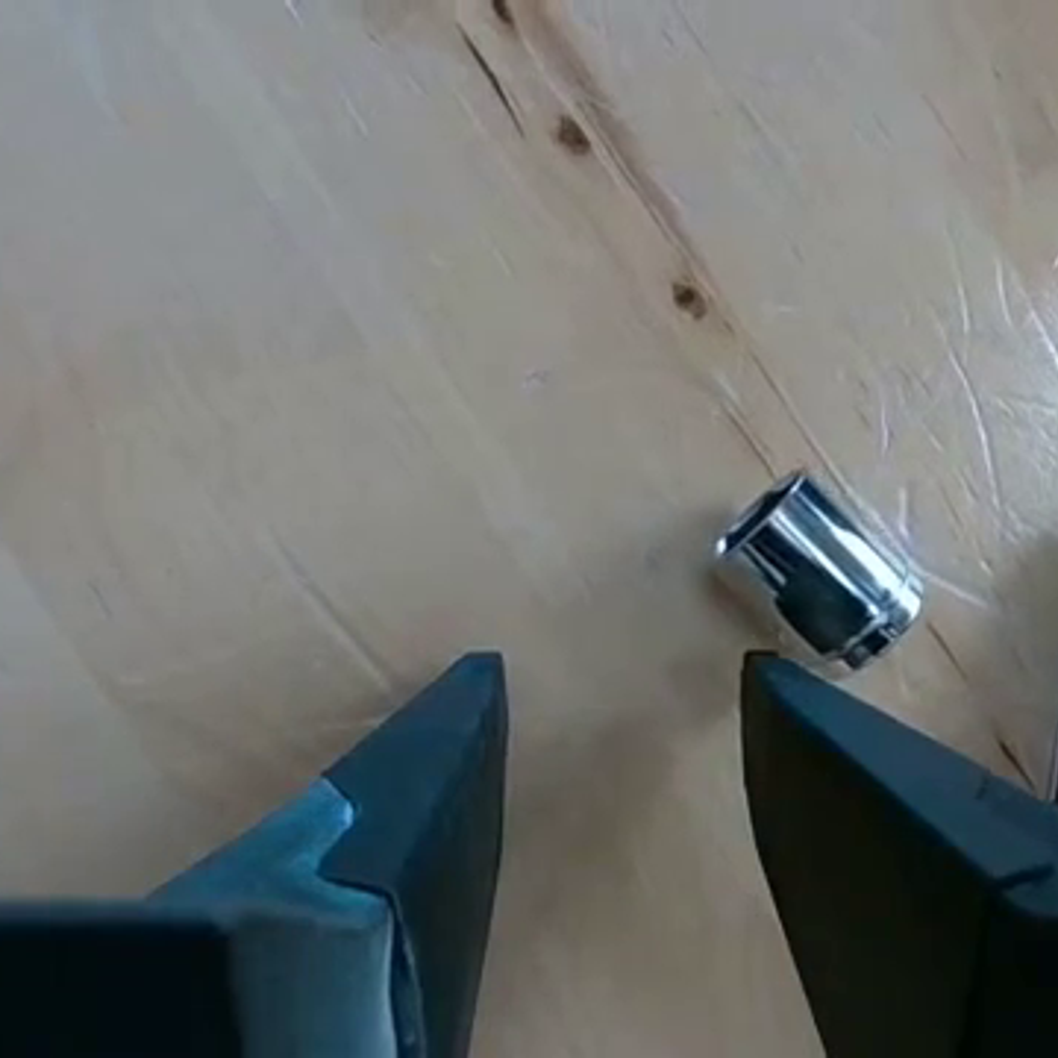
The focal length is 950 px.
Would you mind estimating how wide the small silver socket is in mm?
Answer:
15
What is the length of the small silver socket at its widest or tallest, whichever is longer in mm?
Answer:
24
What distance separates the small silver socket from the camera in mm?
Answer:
114
